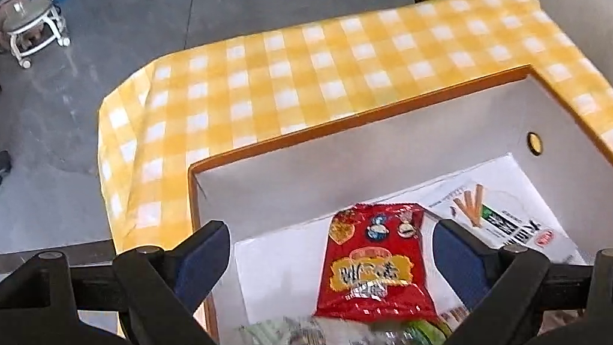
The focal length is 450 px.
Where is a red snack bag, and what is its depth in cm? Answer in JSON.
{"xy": [373, 272], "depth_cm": 32.8}
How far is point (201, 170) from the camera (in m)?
0.321
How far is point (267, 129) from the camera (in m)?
0.497
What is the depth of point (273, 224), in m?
0.389
